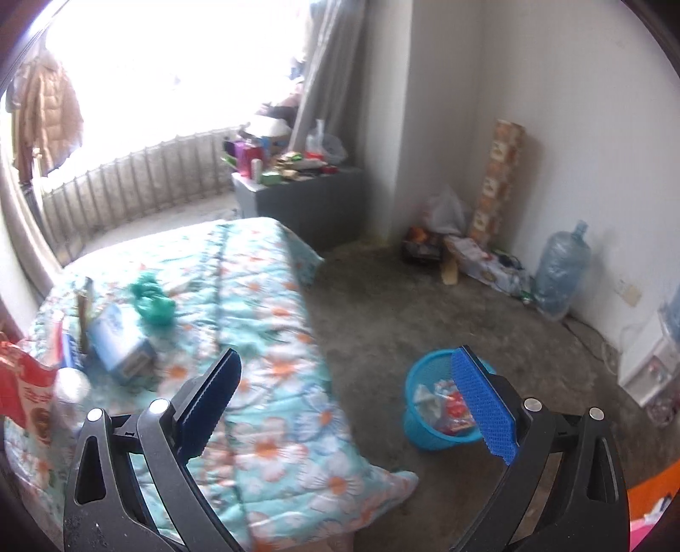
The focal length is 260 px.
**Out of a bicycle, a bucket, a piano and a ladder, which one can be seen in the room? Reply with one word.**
Bucket

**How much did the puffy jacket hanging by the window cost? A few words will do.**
Can't tell from the photo

**How far does the camera sit from the floral bedspread located at (264, 297), in cm? Format: JSON**
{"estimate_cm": 36.3}

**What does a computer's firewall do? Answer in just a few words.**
Filters network traffic

**I want to know how far the point located at (497, 178) is from the camera. Give it in cm. Format: JSON**
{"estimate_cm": 107.0}

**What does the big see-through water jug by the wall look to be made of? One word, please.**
Plastic

**Which has the larger distance to the camera, the surface at (405, 172) or the crumpled green bag located at (153, 299)? Format: JSON**
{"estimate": "surface at (405, 172)"}

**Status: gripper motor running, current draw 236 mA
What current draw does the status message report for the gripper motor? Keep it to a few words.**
236 mA

